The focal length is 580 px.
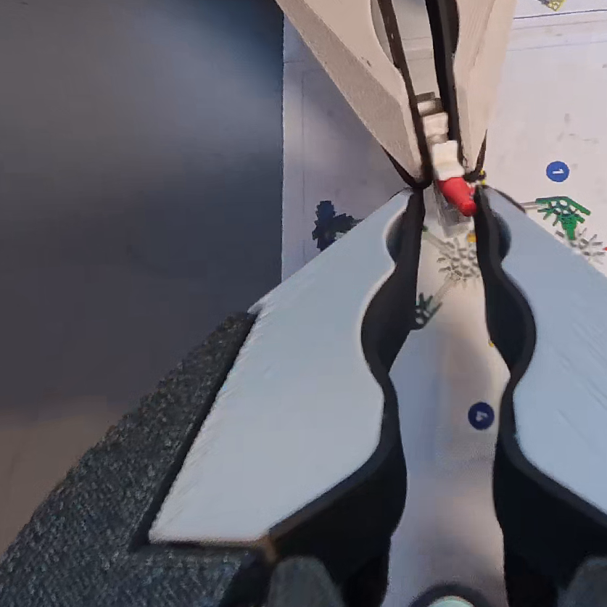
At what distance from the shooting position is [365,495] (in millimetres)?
71

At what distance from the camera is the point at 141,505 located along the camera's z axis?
0.247 ft

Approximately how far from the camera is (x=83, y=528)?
0.074 m

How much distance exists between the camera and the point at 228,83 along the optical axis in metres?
0.196

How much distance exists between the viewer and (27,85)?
21.6 cm

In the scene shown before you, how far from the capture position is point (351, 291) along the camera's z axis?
0.327 ft
